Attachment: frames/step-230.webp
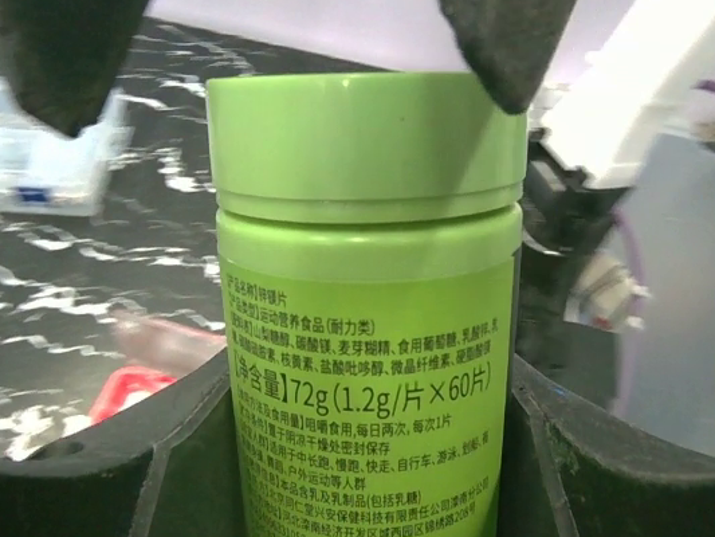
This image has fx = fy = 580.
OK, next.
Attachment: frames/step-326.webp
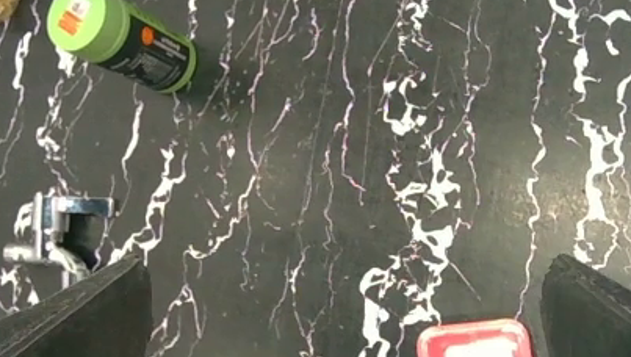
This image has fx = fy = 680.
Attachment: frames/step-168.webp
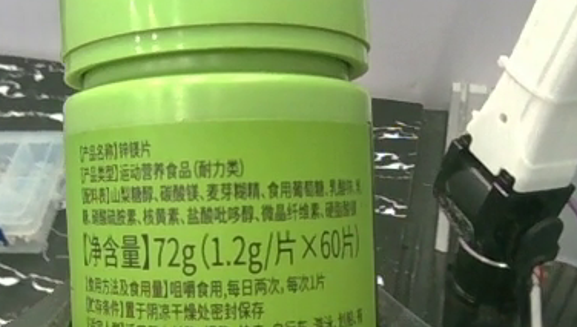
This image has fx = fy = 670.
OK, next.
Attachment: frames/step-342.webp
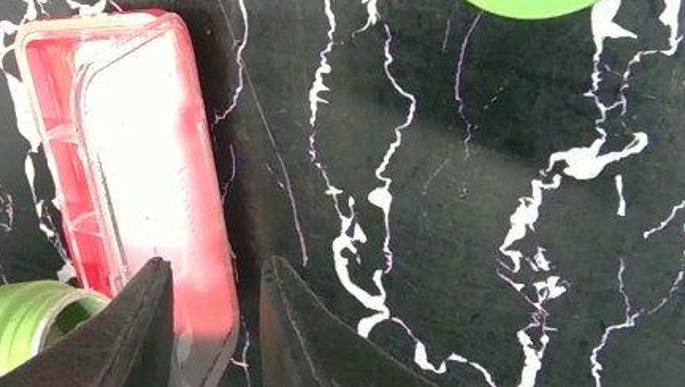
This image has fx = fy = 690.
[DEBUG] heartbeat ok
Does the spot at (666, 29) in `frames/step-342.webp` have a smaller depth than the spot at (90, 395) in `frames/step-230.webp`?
yes
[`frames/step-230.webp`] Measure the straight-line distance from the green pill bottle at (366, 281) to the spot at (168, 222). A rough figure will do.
49 cm
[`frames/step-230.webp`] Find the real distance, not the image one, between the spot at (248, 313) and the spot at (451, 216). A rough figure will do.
3 cm
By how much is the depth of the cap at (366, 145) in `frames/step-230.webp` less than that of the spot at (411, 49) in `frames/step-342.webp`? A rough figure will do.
12 cm
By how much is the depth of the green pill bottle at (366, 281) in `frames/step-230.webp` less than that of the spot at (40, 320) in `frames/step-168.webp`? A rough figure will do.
3 cm
